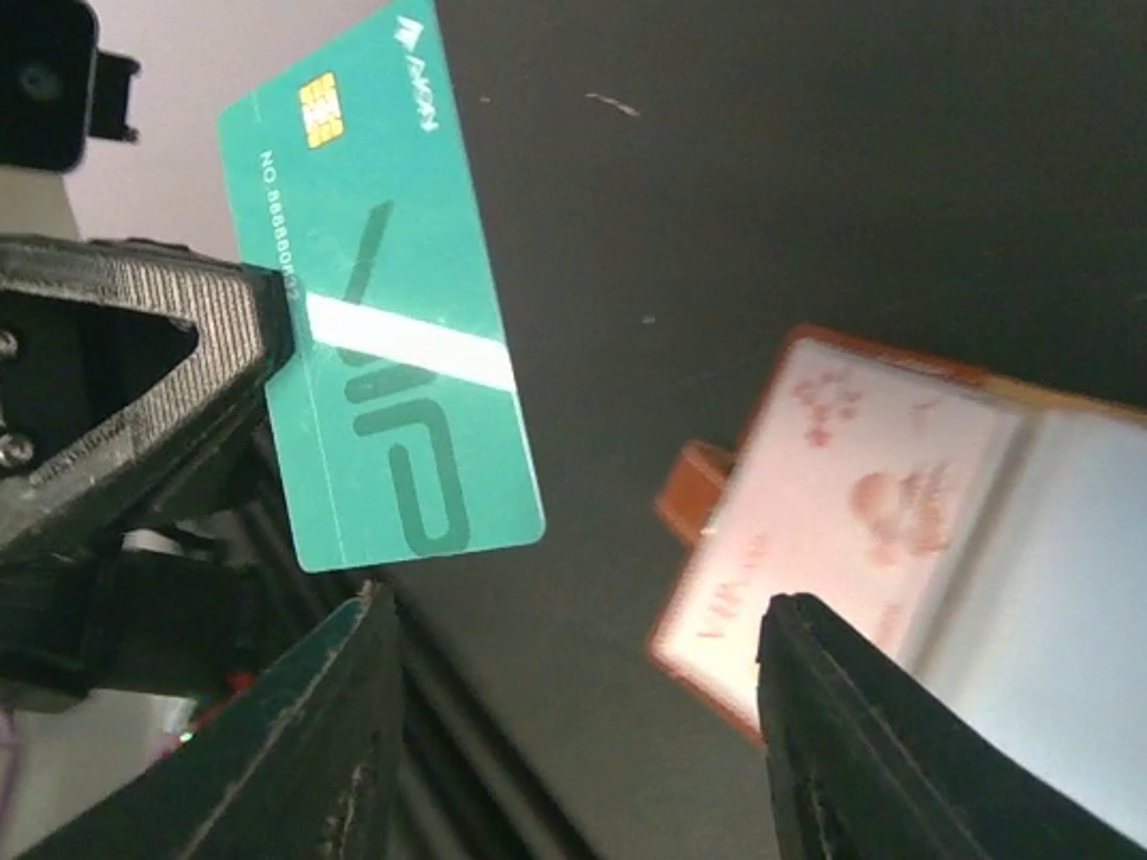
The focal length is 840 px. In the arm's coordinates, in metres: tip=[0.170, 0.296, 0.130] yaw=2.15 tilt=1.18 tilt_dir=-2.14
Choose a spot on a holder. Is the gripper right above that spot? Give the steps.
Holder: pixel (951, 542)
Where the gripper would land: (1007, 736)
Error right in the image ≈ 0.001 m
Error up in the image ≈ 0.039 m
Image right, in the arm's axes = (cos(yaw), sin(yaw)) = (cos(2.15), sin(2.15)) = (-0.547, 0.837)
Image up, in the arm's axes = (-sin(yaw), cos(yaw)) = (-0.837, -0.547)
Move = error right × image right + error up × image up = 0.001 × (-0.547, 0.837) + 0.039 × (-0.837, -0.547) = (-0.033, -0.020) m
New position = tip + move = (0.170, 0.296) + (-0.033, -0.020) = (0.137, 0.276) m
Length of the move = √((-0.033)² + (-0.020)²) = 0.039 m
Lined up (within 0.02 m)? 0.039 ≥ 0.02, so no
